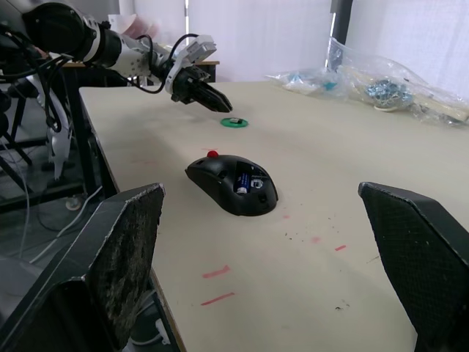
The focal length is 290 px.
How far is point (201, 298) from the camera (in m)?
0.178
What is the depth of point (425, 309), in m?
0.069
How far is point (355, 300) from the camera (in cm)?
18.1
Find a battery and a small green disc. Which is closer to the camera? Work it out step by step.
Battery: pixel (243, 183), depth: about 27.3 cm
Small green disc: pixel (231, 122), depth: about 50.6 cm
Depths: 27.3 < 50.6
Answer: battery
